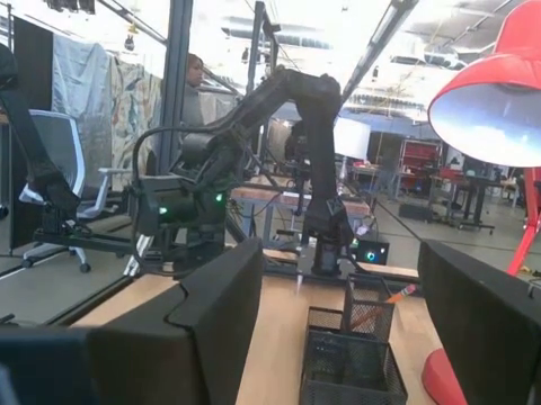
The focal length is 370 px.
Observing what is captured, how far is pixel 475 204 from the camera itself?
441.7 cm

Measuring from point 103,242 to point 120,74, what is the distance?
3537mm

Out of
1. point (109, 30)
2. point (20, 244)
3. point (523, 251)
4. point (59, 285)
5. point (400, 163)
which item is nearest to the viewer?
point (523, 251)

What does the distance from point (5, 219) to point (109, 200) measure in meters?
1.28

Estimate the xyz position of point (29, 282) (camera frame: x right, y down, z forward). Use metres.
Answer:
(-1.659, 0.559, 2.685)

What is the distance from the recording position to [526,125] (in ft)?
0.96

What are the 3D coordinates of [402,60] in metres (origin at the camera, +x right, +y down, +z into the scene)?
(1.790, -1.926, 4.751)

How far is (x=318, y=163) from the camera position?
0.70 m

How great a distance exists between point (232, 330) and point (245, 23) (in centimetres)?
519.3

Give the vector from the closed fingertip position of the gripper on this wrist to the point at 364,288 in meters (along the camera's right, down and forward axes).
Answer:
(0.116, 0.107, 0.412)

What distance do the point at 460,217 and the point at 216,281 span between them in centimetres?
501.0

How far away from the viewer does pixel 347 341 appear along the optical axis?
472mm

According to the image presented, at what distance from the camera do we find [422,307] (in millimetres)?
709

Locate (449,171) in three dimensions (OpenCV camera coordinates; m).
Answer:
(2.309, -0.401, 4.506)

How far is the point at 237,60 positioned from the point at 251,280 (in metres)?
5.07

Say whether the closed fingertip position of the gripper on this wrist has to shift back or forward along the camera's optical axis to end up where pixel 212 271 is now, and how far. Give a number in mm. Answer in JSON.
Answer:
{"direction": "back", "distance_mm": 23}

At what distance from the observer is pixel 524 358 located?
0.06m

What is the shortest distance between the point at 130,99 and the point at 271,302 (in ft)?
12.52

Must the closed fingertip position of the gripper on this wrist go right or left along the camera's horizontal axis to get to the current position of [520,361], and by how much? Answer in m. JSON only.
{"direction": "right", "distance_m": 0.022}

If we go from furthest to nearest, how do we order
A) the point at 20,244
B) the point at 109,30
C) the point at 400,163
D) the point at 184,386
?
1. the point at 400,163
2. the point at 109,30
3. the point at 20,244
4. the point at 184,386

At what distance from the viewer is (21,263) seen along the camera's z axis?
3.01 m

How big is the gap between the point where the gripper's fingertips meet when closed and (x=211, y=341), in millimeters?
49

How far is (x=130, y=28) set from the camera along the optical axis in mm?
4116

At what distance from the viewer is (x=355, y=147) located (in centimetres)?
240.0

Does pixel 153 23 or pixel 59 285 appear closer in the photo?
pixel 59 285

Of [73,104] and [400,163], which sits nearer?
[73,104]
